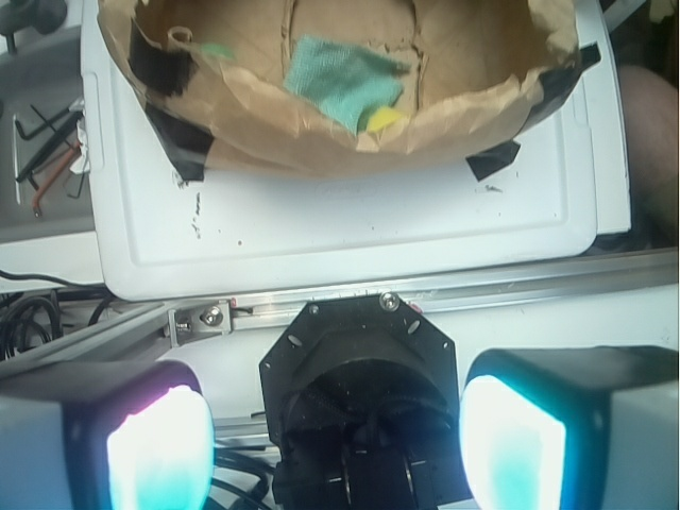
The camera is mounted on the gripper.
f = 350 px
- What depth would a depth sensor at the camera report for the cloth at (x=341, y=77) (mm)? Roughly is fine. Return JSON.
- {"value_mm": 258}
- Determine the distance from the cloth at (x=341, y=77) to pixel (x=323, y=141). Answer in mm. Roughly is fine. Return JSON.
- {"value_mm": 127}
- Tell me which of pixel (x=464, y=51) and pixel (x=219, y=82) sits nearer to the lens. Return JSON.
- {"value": "pixel (x=219, y=82)"}
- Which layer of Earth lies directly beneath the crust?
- The mantle lies directly beneath Earth's crust.
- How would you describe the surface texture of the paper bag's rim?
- Crinkled and creased
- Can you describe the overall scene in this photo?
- An open brown paper bag, held with black tape, sits on a white plastic surface and has a few colourful items inside. In the foreground are a black mechanical mount and two brightly glowing gripper fingers, with a metal rail running behind them. Some hand tools lie in a grey tray on the left.
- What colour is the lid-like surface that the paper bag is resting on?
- White
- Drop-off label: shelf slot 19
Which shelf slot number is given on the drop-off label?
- The drop-off label gives shelf slot 19.
